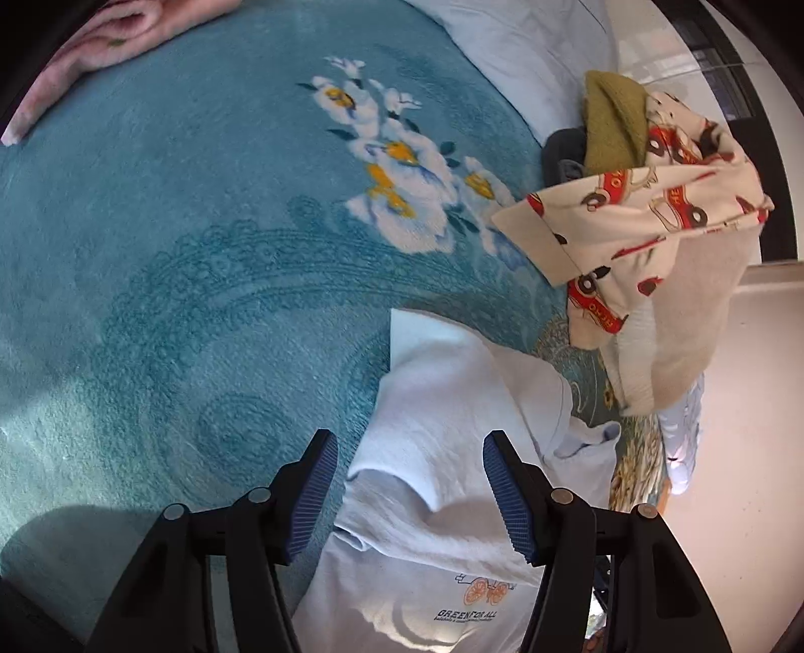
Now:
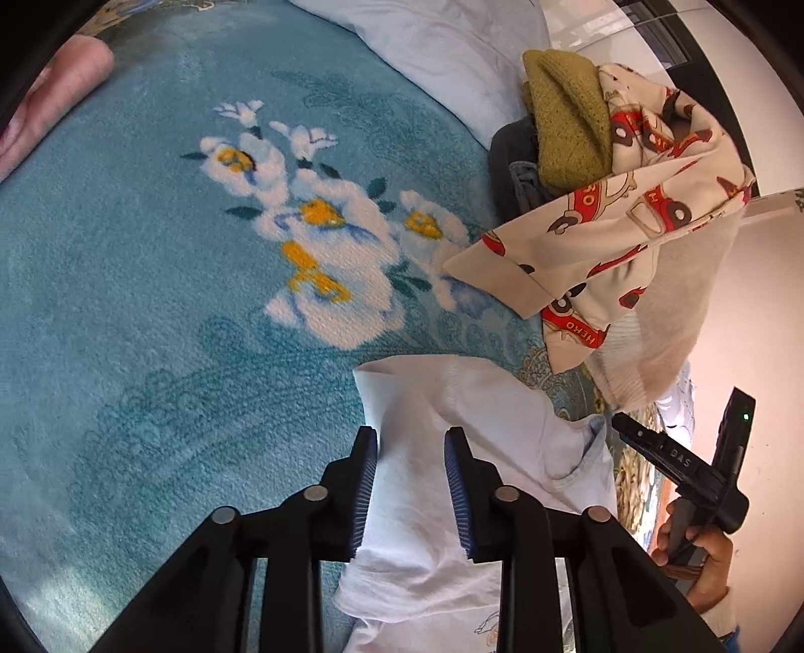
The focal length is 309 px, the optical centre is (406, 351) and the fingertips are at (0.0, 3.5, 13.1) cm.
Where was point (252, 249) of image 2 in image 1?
[344, 160]
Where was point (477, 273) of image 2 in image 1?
[517, 229]
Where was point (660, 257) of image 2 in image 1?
[678, 255]
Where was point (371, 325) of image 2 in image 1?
[426, 241]
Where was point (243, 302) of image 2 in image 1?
[330, 193]
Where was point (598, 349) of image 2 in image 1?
[615, 338]
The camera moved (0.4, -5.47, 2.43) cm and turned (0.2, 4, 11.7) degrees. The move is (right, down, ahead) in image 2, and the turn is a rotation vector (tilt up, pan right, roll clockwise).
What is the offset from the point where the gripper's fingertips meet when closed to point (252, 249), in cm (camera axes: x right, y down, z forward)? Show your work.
Same point in image 1: (344, 160)
Lens distortion: too large to triangulate
Estimated depth ≈ 13.1 cm
Right of the camera ≈ -7.5 cm
Down from the camera ≈ -5.0 cm
From the fingertips = (right, down, depth) - fingertips = (-7.5, -5.0, 13.1) - (0.0, 3.5, 13.1) = (-7.5, -8.5, 0.0) cm
Would closing now pinch that exact spot? no
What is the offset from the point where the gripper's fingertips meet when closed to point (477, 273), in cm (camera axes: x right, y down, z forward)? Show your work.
Same point in image 1: (517, 229)
Lens distortion: too large to triangulate
Estimated depth ≈ 19.2 cm
Right of the camera ≈ 4.5 cm
Down from the camera ≈ -5.1 cm
From the fingertips = (right, down, depth) - fingertips = (4.5, -5.1, 19.2) - (0.0, 3.5, 13.1) = (4.5, -8.6, 6.1) cm
Would closing now pinch that exact spot? no
